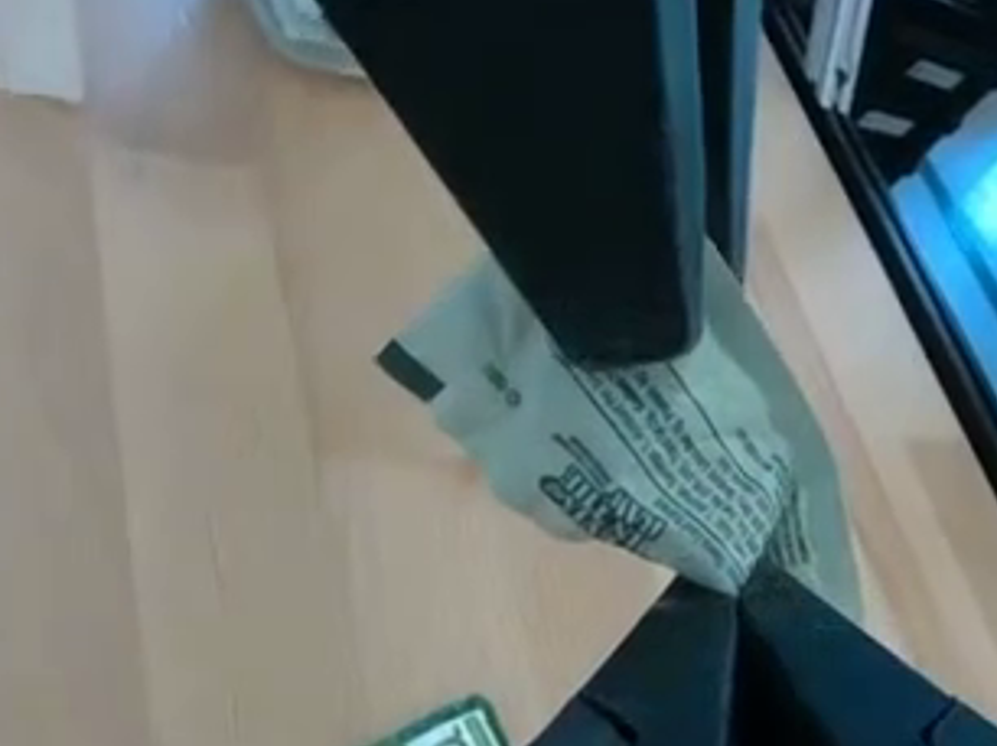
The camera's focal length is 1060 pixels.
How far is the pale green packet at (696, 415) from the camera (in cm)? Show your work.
Actual span ≈ 2.8 cm
Endpoints: (561, 535), (773, 348)
Span in the image = √((773 − 561)² + (535 − 348)²) = 283 px
Distance from the camera = focal length × actual span / span in the image = 1060 × 2.8 / 283 = 10.5 cm
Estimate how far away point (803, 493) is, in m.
0.108
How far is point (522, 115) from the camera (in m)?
0.084
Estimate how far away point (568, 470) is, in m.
0.102
